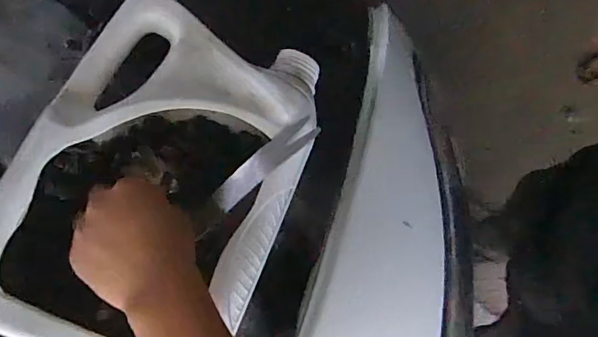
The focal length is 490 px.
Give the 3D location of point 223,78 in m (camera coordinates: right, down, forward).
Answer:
(-0.064, -0.075, 0.410)

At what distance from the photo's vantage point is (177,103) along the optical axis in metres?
0.385

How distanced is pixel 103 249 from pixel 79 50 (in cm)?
25.9

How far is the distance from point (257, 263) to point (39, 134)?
0.638 feet

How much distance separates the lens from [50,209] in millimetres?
408

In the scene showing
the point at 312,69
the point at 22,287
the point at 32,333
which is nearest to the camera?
the point at 32,333

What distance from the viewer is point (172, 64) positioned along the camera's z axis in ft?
1.367

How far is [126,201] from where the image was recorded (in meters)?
0.349

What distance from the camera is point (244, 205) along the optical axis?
380 millimetres

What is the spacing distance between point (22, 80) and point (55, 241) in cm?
20.5

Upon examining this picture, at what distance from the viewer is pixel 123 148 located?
1.468ft

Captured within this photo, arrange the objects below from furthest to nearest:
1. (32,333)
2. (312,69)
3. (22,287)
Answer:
(312,69)
(22,287)
(32,333)

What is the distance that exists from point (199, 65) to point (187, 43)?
25mm

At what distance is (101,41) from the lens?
41.5 centimetres

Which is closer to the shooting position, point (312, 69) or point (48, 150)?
point (48, 150)

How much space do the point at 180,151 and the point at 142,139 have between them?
37 millimetres

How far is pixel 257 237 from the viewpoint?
388 mm

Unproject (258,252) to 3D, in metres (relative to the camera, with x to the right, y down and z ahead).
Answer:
(-0.032, 0.067, 0.389)

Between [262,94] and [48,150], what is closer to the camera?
[48,150]

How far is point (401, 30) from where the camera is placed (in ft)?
1.934

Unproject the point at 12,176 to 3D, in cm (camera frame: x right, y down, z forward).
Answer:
(-21.7, 0.6, 36.1)

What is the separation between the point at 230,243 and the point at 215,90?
12.8 cm

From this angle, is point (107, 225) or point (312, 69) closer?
point (107, 225)
